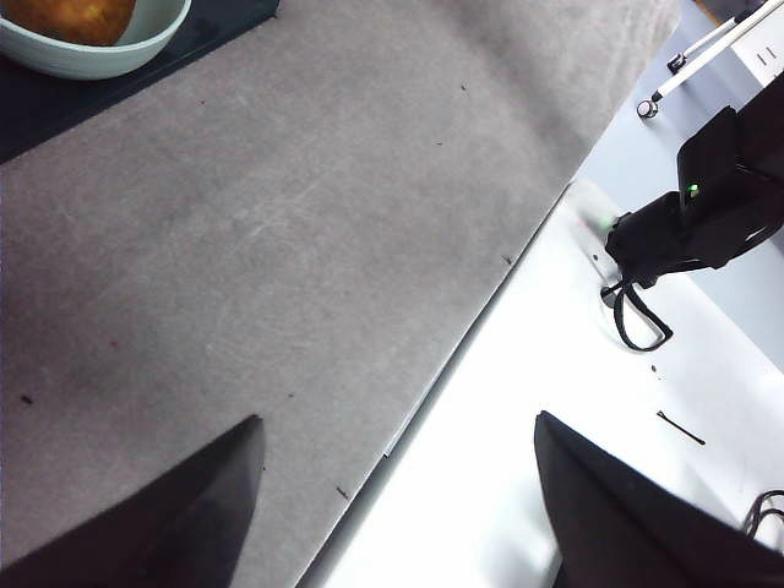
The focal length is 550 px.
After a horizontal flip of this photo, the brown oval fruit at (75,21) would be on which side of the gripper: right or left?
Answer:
Right
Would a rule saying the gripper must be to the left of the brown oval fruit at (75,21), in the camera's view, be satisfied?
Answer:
No
